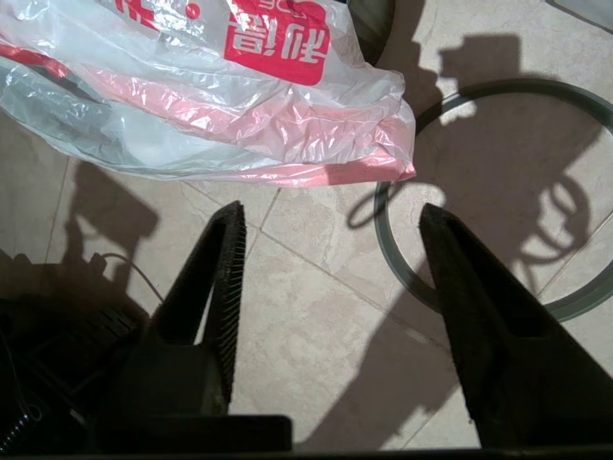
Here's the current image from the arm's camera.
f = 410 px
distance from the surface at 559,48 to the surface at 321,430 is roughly 21.0 in
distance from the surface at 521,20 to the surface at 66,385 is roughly 24.8 in
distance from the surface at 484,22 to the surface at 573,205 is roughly 7.6 in
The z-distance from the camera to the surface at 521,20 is 14.6 in.
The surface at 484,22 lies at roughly 15.0 in from the camera.
